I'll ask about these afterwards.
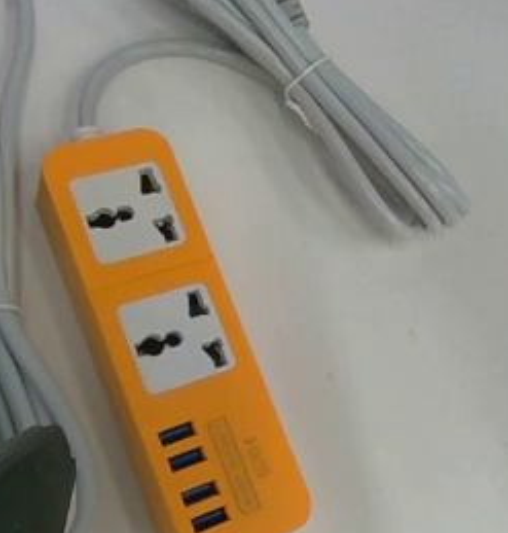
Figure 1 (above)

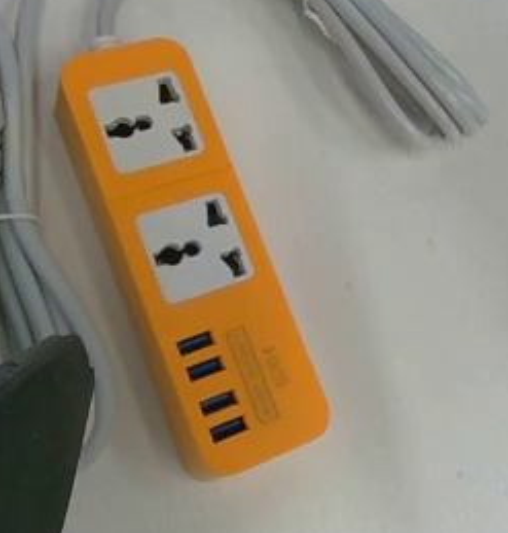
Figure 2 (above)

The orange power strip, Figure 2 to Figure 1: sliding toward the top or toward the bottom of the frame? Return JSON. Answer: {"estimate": "toward the bottom"}
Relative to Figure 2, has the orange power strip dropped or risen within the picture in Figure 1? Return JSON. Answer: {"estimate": "dropped"}
